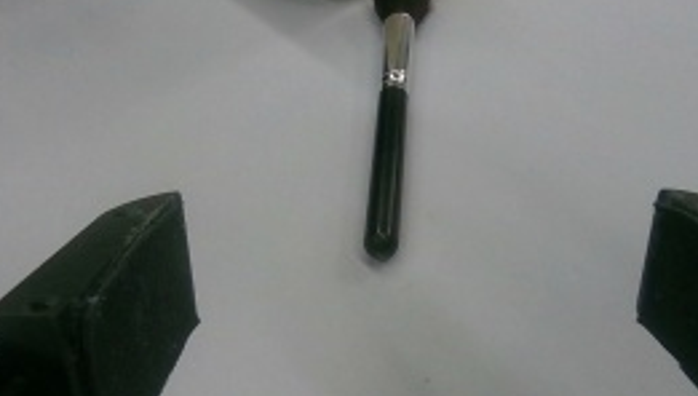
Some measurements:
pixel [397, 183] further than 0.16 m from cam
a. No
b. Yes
b. Yes
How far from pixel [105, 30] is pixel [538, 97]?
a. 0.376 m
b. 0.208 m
b. 0.208 m
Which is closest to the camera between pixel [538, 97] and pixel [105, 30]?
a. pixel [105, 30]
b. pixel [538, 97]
b. pixel [538, 97]
